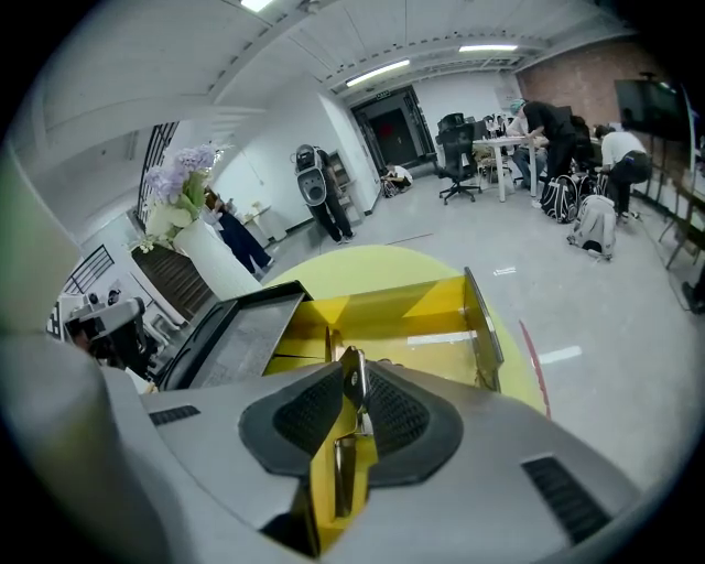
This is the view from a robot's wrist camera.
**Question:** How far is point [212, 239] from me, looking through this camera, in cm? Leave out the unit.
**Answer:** 27.8

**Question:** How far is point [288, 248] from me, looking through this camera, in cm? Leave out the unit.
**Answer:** 296.0

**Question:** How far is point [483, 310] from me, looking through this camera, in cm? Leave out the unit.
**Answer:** 9.2

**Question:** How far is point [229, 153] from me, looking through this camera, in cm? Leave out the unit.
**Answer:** 264.7

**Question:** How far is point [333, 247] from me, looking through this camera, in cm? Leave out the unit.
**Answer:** 242.3

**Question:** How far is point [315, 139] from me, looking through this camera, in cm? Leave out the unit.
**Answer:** 232.8

